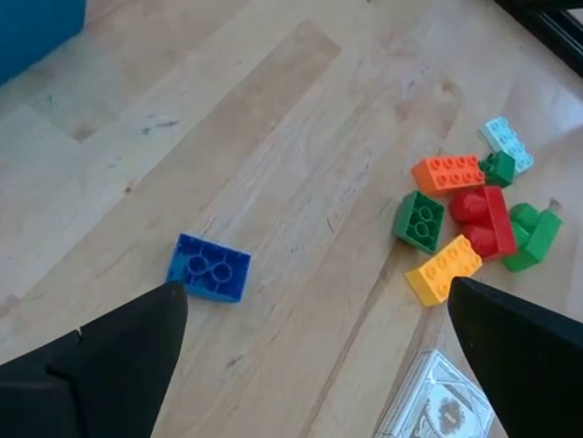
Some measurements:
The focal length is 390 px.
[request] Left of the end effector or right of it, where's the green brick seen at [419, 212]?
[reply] right
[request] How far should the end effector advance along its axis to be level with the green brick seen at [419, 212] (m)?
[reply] 0.213 metres forward.
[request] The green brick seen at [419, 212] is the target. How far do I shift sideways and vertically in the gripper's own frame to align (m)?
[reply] You'd move 0.106 metres right and 0.048 metres down.
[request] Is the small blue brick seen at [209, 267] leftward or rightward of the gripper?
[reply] Looks like left.
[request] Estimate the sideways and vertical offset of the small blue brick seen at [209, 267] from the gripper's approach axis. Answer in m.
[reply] You'd move 0.055 metres left and 0.056 metres down.
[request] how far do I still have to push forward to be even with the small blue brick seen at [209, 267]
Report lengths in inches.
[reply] 5.1 inches or so.
